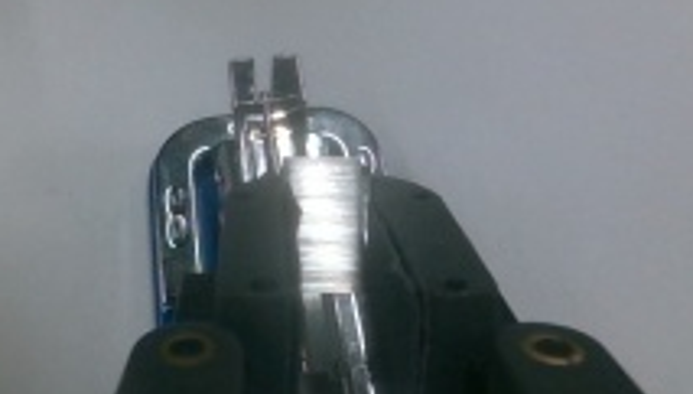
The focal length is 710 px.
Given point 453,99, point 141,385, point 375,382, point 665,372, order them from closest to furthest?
1. point 141,385
2. point 375,382
3. point 665,372
4. point 453,99

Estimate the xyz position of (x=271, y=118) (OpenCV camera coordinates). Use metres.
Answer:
(-0.014, -0.014, 0.130)

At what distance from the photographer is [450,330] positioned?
0.254ft

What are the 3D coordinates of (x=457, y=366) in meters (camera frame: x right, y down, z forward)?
(0.012, 0.018, 0.078)

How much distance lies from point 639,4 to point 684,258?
0.274ft

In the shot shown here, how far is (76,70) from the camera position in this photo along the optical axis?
0.621ft

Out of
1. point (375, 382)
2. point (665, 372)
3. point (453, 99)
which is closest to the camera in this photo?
point (375, 382)

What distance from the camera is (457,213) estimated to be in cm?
17.8

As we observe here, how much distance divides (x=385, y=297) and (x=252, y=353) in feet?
0.063

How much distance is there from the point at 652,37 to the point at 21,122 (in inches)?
7.03

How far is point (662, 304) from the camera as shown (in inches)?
6.71

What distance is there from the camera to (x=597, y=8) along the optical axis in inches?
8.58

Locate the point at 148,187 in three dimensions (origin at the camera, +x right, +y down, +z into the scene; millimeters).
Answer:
(-50, -2, 173)

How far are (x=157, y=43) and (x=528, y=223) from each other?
111mm

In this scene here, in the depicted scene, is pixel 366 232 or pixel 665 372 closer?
pixel 366 232

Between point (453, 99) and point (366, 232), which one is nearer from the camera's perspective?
point (366, 232)

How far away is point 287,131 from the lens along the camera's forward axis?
12.8cm

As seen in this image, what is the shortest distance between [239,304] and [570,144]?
0.137 metres

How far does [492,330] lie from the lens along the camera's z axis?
7.7 cm

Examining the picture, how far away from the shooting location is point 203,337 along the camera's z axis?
7.2 centimetres

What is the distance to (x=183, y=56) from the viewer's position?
0.195 meters

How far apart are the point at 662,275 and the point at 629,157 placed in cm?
3.3

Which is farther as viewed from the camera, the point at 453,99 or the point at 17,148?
the point at 453,99
